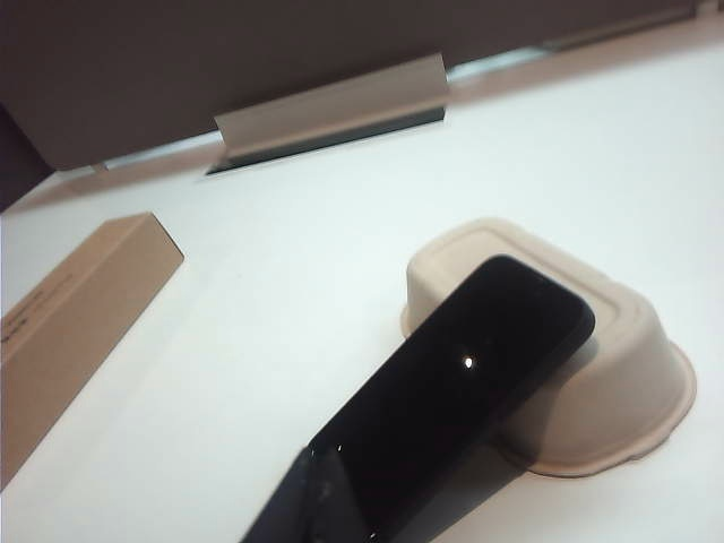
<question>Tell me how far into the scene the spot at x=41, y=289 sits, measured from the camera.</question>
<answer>Roughly 47.3 centimetres.</answer>
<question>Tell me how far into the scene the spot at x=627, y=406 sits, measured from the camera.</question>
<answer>Roughly 24.1 centimetres.</answer>
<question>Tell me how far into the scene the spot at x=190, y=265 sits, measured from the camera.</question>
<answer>Roughly 56.4 centimetres.</answer>
